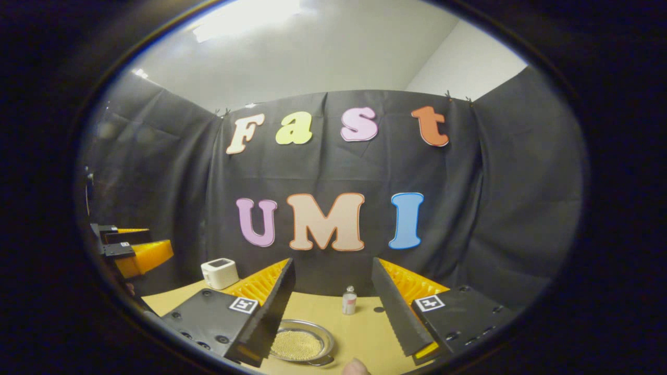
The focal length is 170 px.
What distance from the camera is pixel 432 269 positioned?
0.702 meters

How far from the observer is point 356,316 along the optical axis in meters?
0.561

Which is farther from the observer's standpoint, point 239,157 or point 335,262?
point 239,157

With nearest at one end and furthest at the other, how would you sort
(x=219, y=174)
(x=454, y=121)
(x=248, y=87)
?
(x=454, y=121) → (x=219, y=174) → (x=248, y=87)

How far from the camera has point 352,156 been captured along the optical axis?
0.815 metres

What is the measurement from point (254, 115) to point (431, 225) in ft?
4.265

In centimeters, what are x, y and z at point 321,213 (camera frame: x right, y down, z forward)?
(-6.5, 12.4, 80.7)

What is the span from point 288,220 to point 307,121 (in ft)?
2.016

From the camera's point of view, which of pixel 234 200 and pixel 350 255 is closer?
pixel 350 255

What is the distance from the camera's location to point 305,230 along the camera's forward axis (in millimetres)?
809

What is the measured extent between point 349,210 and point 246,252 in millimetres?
675

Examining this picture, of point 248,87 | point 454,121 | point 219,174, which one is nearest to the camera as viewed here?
point 454,121

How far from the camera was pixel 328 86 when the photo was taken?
1.581 meters

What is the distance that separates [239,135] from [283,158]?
417 millimetres

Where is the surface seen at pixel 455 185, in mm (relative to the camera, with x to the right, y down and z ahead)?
(640, -39, 720)

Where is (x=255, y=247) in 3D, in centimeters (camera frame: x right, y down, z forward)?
(-45.9, 36.7, 83.7)

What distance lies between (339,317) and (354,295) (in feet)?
0.517

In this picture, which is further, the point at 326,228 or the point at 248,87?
the point at 248,87

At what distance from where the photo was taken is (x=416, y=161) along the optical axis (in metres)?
0.767

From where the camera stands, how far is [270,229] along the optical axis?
0.830m

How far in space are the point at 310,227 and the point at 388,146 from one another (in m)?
0.611

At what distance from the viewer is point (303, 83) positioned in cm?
147.1

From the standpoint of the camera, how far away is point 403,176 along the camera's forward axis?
77.1 cm
